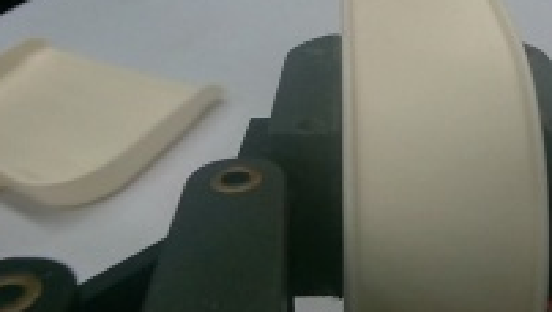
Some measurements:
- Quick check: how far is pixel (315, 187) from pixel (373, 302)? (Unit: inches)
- approx. 0.7 inches
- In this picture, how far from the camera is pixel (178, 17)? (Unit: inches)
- approx. 17.3 inches
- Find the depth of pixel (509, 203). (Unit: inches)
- approx. 2.7 inches
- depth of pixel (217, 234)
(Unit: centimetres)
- approx. 6.7 centimetres
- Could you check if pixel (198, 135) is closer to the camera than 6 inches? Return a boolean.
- false
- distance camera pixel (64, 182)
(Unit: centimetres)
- approx. 28.8 centimetres
